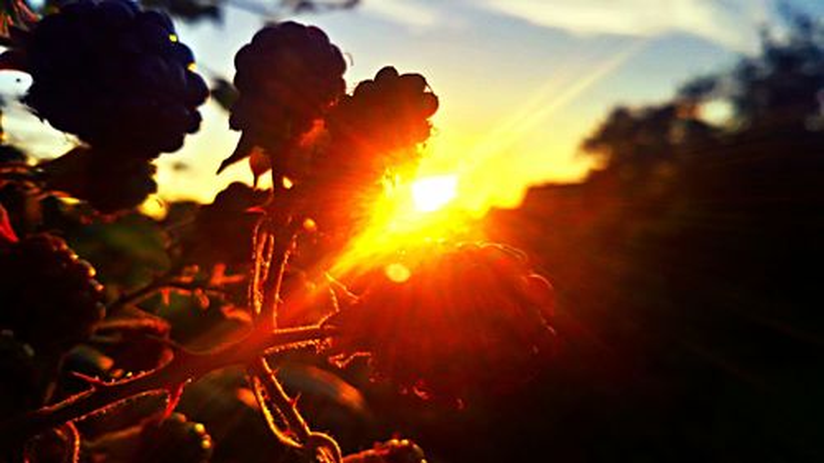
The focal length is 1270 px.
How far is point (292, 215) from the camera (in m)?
0.150
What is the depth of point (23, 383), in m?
0.150
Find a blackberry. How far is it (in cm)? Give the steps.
Position in the image: (450, 322)
Edges: (328, 322), (551, 313)
Span in the image = √((551 − 328)² + (322 − 313)²) = 223 px
Actual span ≈ 2.3 cm
Depth = focal length × actual span ÷ span in the image = 1270 × 2.3 ÷ 223 = 13.1 cm
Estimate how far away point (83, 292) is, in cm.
15.8
